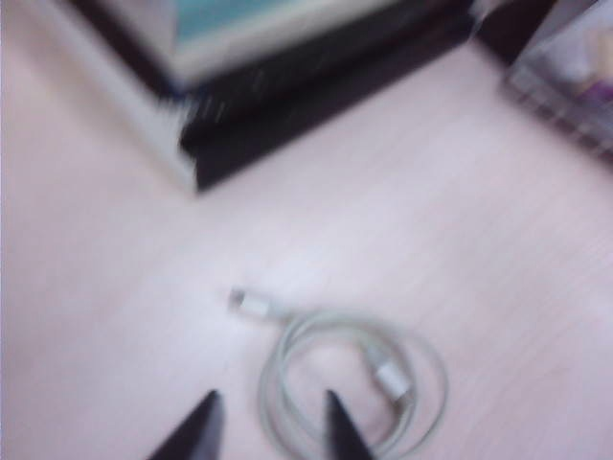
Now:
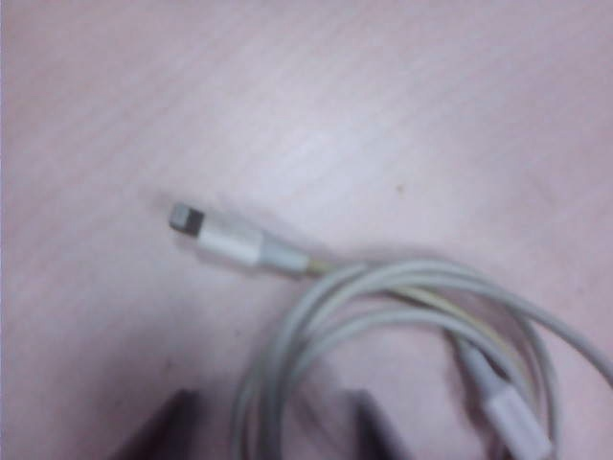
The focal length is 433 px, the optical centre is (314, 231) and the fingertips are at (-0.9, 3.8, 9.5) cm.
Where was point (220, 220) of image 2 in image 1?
[251, 294]
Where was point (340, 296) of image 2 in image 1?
[305, 324]
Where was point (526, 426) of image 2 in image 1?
[397, 374]
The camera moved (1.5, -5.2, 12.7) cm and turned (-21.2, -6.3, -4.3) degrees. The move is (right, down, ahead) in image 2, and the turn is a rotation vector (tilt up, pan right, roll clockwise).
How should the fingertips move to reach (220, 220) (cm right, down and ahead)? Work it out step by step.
Same point in image 1: (251, 294)
Lens distortion: small
Without the rotation = (251, 294) rotated by (21.2, 6.3, 4.3) degrees = (300, 129)
Disparity in y = 129 − 220 = -91 px
Pixels from centre = 129 − 231 = -102 px
Depth = (focal length × move down − pixels from centre × move ahead) ÷ disparity = (433 × (-5.2) − (-102) × 12.7) ÷ (-91) = (-2251.6 − (-1295.4)) ÷ (-91) = -956.2 ÷ (-91) = 10.5 cm
Right of the camera = (x − centre x) × depth ÷ focal length = (220 − 314) × 10.5 ÷ 433 = -2.3 cm
Down from the camera = (y − centre y) × depth ÷ focal length = (220 − 231) × 10.5 ÷ 433 = -0.3 cm
From the fingertips = (right, down, depth) − fingertips = (-2.3, -0.3, 10.5) − (-0.9, 3.8, 9.5) = (-1.4, -4.1, 1.0) cm
Between the fingers? no
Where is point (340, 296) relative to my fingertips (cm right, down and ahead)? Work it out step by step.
Same point in image 1: (305, 324)
Lens distortion: small
Without the rotation = (305, 324) rotated by (21.2, 6.3, 4.3) degrees = (352, 163)
Disparity in y = 163 − 296 = -133 px
Pixels from centre = 163 − 231 = -68 px
Depth = (focal length × move down − pixels from centre × move ahead) ÷ disparity = (433 × (-5.2) − (-68) × 12.7) ÷ (-133) = (-2251.6 − (-863.6)) ÷ (-133) = -1388 ÷ (-133) = 10.4 cm
Right of the camera = (x − centre x) × depth ÷ focal length = (340 − 314) × 10.4 ÷ 433 = 0.6 cm
Down from the camera = (y − centre y) × depth ÷ focal length = (296 − 231) × 10.4 ÷ 433 = 1.6 cm
From the fingertips = (right, down, depth) − fingertips = (0.6, 1.6, 10.4) − (-0.9, 3.8, 9.5) = (1.5, -2.2, 0.9) cm
Between the fingers? no
